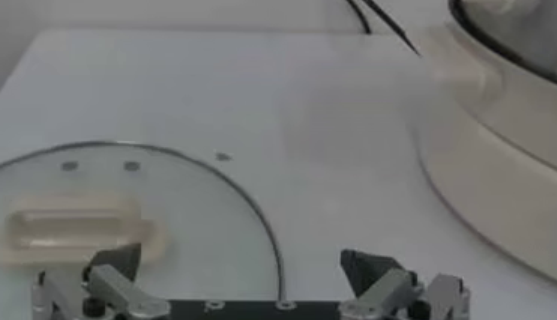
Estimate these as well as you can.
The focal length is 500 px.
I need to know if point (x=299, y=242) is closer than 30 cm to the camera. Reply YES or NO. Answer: NO
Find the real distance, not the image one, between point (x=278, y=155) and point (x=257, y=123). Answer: Roughly 51 mm in a straight line.
